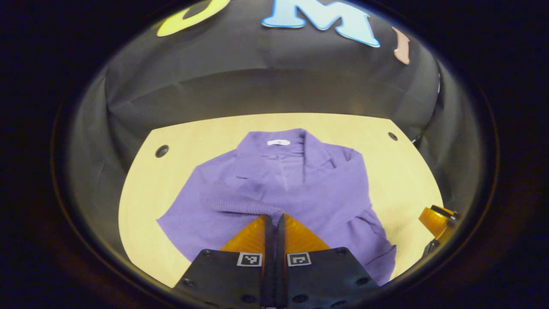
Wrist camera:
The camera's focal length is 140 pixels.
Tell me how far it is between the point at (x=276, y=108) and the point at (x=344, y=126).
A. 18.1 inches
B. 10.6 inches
B. 10.6 inches
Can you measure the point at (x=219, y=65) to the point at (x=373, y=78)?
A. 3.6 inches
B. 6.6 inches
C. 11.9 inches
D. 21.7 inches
D. 21.7 inches
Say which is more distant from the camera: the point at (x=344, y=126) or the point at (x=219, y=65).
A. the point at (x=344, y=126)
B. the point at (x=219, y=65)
A. the point at (x=344, y=126)
